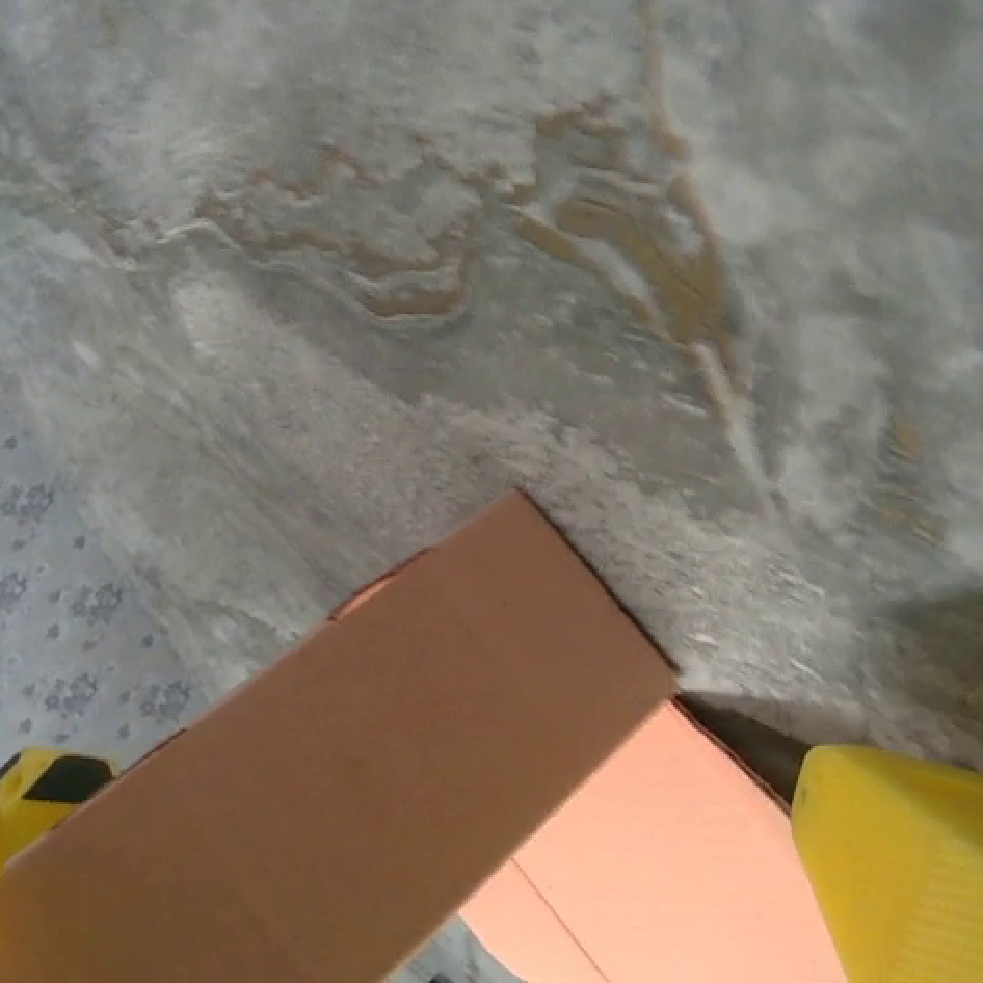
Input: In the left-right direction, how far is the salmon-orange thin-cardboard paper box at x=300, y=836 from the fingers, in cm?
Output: 1.3 cm left
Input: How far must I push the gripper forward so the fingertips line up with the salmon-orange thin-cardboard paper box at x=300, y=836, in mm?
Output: approximately 6 mm
